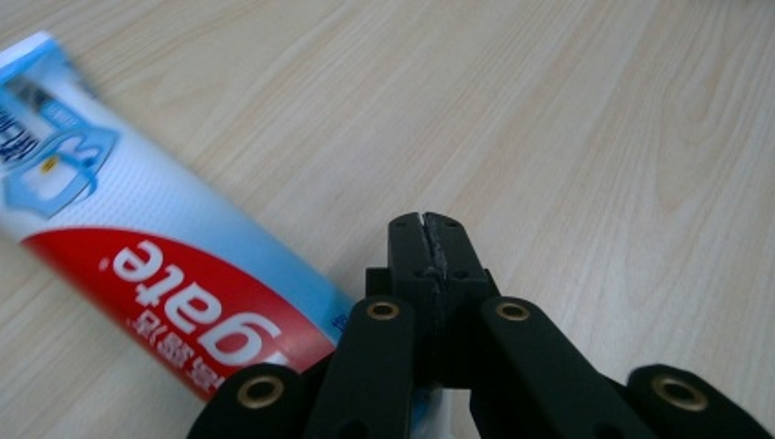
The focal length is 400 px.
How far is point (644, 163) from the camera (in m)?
0.16
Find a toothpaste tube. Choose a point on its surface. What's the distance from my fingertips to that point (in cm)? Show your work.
Where the fingertips would meet: pixel (421, 246), depth ≈ 11.4 cm
Toothpaste tube: pixel (205, 288), depth ≈ 10.5 cm
Ahead = object depth − fingertip depth = 10.5 − 11.4 = -0.9 cm
Right of the fingertips ≈ -5.8 cm
Down from the fingertips ≈ 1.1 cm
Distance = √(ahead² + right² + down²) = √((-0.9)² + (-5.8)² + 1.1²) = 6.0 cm
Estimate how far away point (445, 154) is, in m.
0.15
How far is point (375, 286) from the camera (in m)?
0.09
